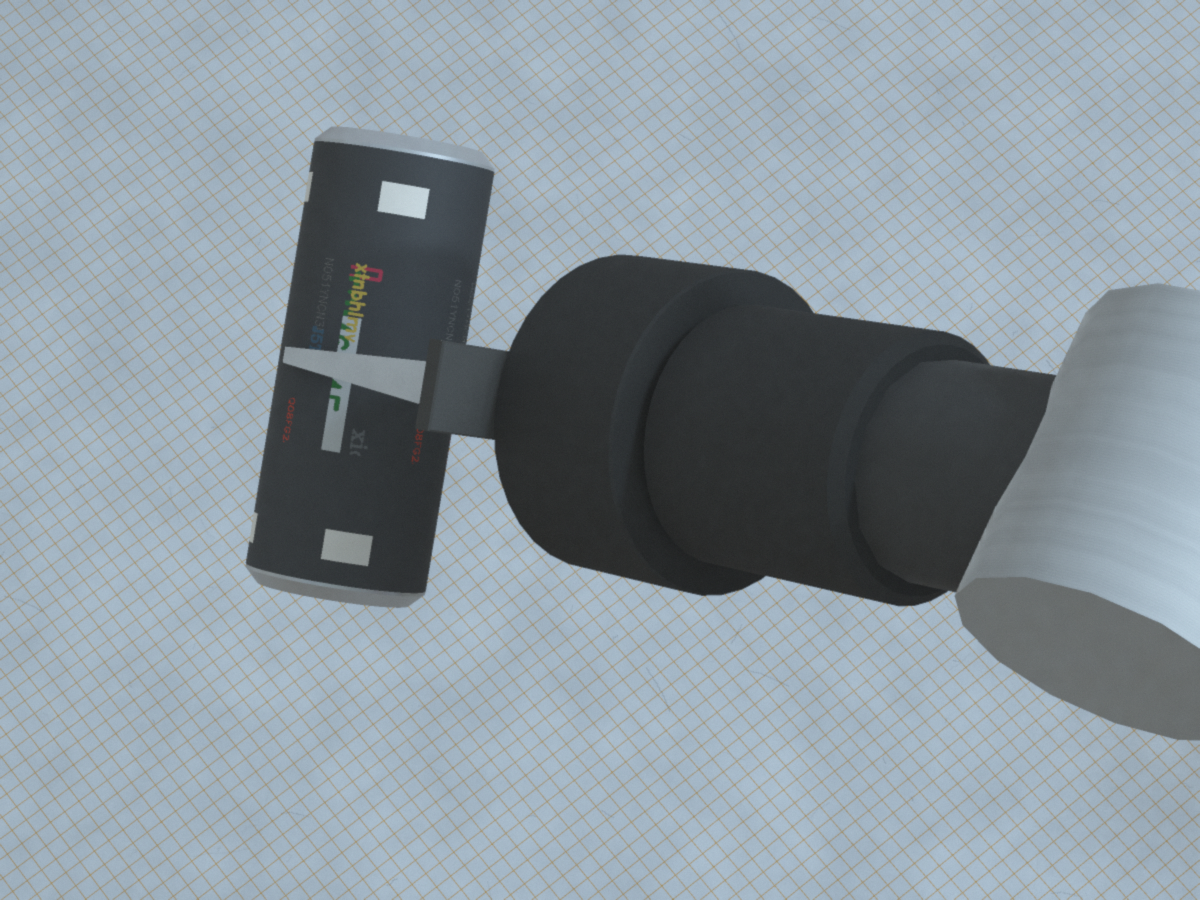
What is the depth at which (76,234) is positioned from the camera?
6.425 feet

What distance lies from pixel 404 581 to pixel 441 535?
99.4 centimetres

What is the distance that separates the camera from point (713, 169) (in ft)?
6.450

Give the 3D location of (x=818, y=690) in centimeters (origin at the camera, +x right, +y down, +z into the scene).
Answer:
(13.0, 14.3, 182.9)

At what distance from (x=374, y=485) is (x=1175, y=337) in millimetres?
278

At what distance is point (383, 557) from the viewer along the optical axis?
0.873m

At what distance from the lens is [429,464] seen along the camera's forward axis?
881 millimetres

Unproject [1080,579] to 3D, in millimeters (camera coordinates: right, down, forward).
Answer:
(101, 27, 647)

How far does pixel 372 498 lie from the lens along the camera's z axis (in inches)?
34.27

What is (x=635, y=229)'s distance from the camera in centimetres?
195.1

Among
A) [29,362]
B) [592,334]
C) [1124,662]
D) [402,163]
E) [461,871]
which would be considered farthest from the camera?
[29,362]

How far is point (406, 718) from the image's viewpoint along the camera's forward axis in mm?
1828

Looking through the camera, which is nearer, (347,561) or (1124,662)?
(1124,662)

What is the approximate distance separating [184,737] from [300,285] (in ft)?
3.232

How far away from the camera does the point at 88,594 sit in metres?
1.863

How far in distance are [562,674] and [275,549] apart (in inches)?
38.16

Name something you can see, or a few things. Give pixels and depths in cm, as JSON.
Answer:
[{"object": "can", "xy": [364, 299], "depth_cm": 86.7}]

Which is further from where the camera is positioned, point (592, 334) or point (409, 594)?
point (409, 594)
